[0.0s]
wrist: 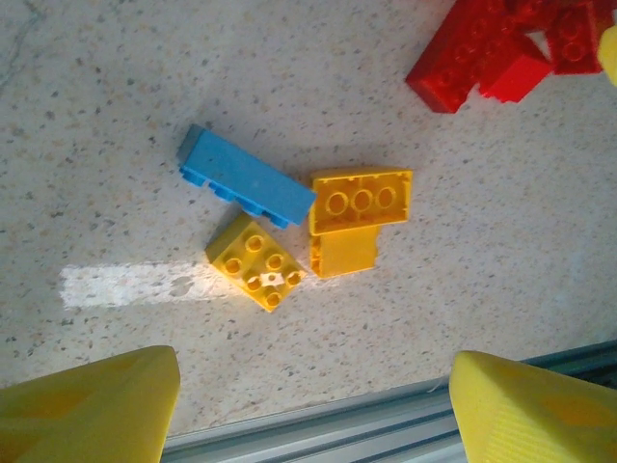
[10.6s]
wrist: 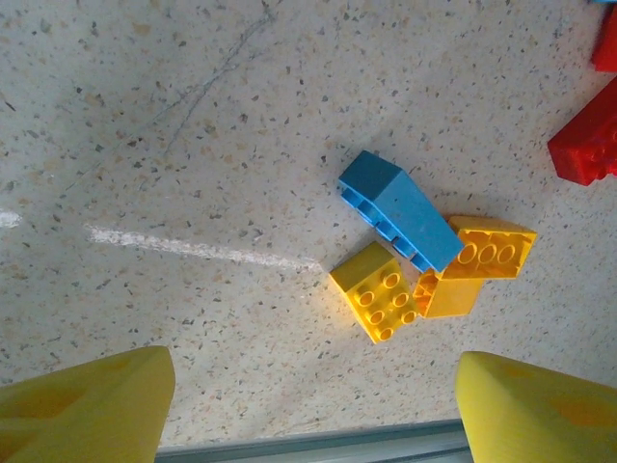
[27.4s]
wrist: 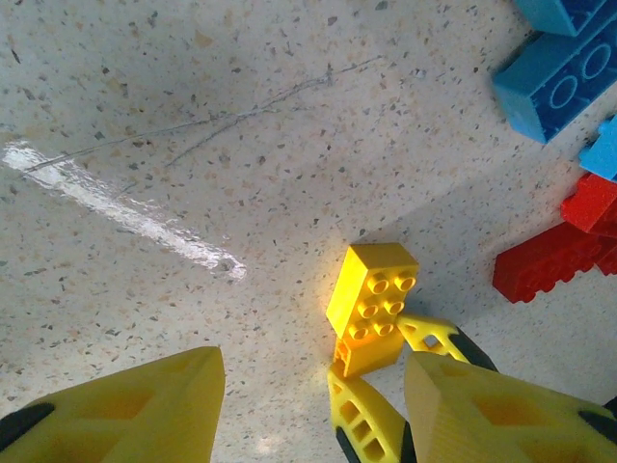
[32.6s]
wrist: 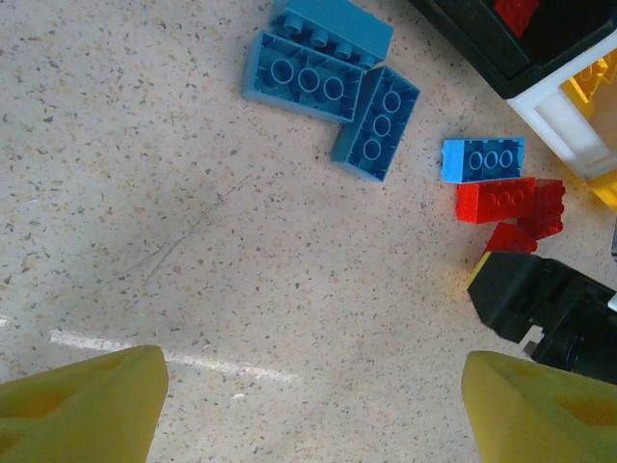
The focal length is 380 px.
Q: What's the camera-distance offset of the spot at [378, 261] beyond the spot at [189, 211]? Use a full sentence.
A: The camera's distance to the spot at [378, 261] is greater than its distance to the spot at [189, 211] by 6.4 cm.
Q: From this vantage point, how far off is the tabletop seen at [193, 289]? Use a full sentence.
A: Relative to the camera, the tabletop seen at [193, 289] sits at a depth of 22.6 cm.
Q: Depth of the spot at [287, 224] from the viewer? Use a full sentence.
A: The range from the camera to the spot at [287, 224] is 24.3 cm.
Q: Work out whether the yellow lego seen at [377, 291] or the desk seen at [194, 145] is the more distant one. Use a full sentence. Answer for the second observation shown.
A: Of the yellow lego seen at [377, 291] and the desk seen at [194, 145], the more remote from the camera is the yellow lego.
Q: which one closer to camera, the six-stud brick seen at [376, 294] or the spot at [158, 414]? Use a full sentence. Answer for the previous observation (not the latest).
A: The six-stud brick seen at [376, 294] and the spot at [158, 414] differ in depth, and the closer of them is the spot at [158, 414].
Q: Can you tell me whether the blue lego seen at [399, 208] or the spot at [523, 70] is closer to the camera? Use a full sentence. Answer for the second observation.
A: Out of the blue lego seen at [399, 208] and the spot at [523, 70], closest to the camera is the blue lego seen at [399, 208].
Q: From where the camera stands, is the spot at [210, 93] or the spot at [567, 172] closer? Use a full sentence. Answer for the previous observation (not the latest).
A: From the camera's viewpoint, the closer of the spot at [210, 93] and the spot at [567, 172] is the spot at [210, 93].
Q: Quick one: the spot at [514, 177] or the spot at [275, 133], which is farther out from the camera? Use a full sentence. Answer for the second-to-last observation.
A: Checking the spot at [275, 133] against the spot at [514, 177], the farther from the camera turns out to be the spot at [514, 177].
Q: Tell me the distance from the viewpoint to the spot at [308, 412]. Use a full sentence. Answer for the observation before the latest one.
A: The camera depth at the spot at [308, 412] is 26.9 cm.
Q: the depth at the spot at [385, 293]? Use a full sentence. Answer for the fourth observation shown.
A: The photo places the spot at [385, 293] at a depth of 28.8 cm.
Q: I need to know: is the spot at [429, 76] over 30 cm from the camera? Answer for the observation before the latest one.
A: no
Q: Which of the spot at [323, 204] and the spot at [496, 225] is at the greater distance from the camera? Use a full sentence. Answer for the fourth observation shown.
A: In terms of distance to the camera, between the spot at [323, 204] and the spot at [496, 225] the larger belongs to the spot at [496, 225].
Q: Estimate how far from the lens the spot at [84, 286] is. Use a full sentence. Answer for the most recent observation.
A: Measured from the camera, the spot at [84, 286] is 20.1 cm away.
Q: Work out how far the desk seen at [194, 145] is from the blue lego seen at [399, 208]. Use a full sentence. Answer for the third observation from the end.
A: The blue lego seen at [399, 208] lies at a distance from the desk seen at [194, 145] of about 8.9 cm.
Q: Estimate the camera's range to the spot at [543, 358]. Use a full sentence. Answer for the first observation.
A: The z-distance from the camera to the spot at [543, 358] is 40.2 cm.
